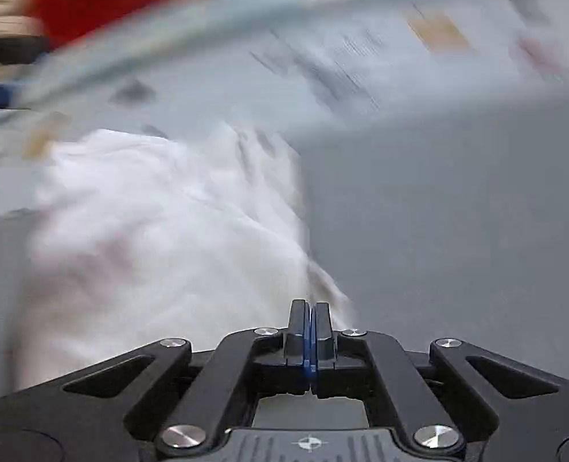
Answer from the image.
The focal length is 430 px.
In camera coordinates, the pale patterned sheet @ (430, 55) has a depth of 48.3 cm.
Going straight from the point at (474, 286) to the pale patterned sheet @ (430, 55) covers 33.8 cm.
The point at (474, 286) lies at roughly 26.9 cm from the camera.
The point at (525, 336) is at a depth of 23.4 cm.
